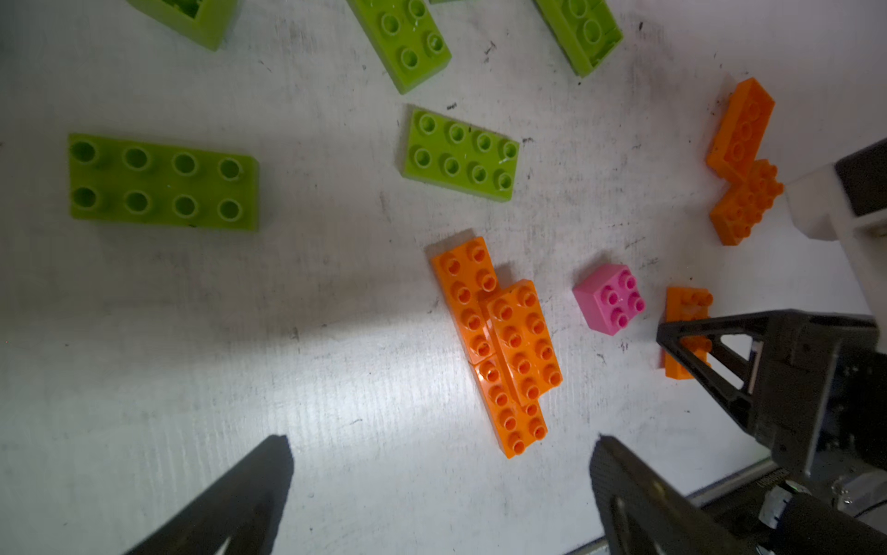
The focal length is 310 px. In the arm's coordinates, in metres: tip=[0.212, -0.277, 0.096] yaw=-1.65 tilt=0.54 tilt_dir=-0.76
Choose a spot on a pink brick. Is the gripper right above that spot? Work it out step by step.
Pink brick: at (608, 297)
Going straight down, the gripper lands at: (388, 365)
Gap right in the image ≈ 0.127 m
Gap up in the image ≈ 0.033 m
Image right, in the arm's axes = (cos(yaw), sin(yaw)) = (cos(-1.65), sin(-1.65)) = (-0.079, -0.997)
Image up, in the arm's axes = (-sin(yaw), cos(yaw)) = (0.997, -0.079)
Move = gap right × image right + gap up × image up = 0.127 × (-0.079, -0.997) + 0.033 × (0.997, -0.079) = (0.023, -0.129) m
New position = tip + move = (0.212, -0.277) + (0.023, -0.129) = (0.235, -0.406) m
Distance to move = √(0.023² + (-0.129)²) = 0.131 m
Lined up (within 0.02 m)? 0.131 ≥ 0.02, so no
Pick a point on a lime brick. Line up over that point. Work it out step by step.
Lime brick: at (134, 181)
Going straight down, the gripper lands at: (388, 365)
Gap right in the image ≈ -0.103 m
Gap up in the image ≈ 0.084 m
Image right, in the arm's axes = (cos(yaw), sin(yaw)) = (cos(-1.65), sin(-1.65)) = (-0.079, -0.997)
Image up, in the arm's axes = (-sin(yaw), cos(yaw)) = (0.997, -0.079)
Move = gap right × image right + gap up × image up = -0.103 × (-0.079, -0.997) + 0.084 × (0.997, -0.079) = (0.092, 0.096) m
New position = tip + move = (0.212, -0.277) + (0.092, 0.096) = (0.304, -0.181) m
Distance to move = √(0.092² + 0.096²) = 0.133 m
Lined up before moving (within 0.02 m)? 0.133 ≥ 0.02, so no
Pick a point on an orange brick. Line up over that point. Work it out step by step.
Orange brick: at (746, 118)
Going straight down, the gripper lands at: (388, 365)
Gap right in the image ≈ 0.259 m
Gap up in the image ≈ 0.151 m
Image right, in the arm's axes = (cos(yaw), sin(yaw)) = (cos(-1.65), sin(-1.65)) = (-0.079, -0.997)
Image up, in the arm's axes = (-sin(yaw), cos(yaw)) = (0.997, -0.079)
Move = gap right × image right + gap up × image up = 0.259 × (-0.079, -0.997) + 0.151 × (0.997, -0.079) = (0.130, -0.270) m
New position = tip + move = (0.212, -0.277) + (0.130, -0.270) = (0.342, -0.547) m
Distance to move = √(0.130² + (-0.270)²) = 0.300 m
Lined up before moving (within 0.02 m)? 0.300 ≥ 0.02, so no
